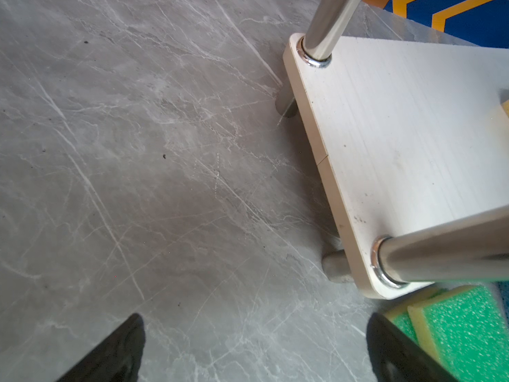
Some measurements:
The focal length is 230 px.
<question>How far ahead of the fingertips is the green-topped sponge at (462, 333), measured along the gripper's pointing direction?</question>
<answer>Around 1.8 inches.</answer>
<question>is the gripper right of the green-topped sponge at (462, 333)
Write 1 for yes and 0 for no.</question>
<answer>0</answer>
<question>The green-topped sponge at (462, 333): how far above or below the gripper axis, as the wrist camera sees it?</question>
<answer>2.8 inches down.</answer>
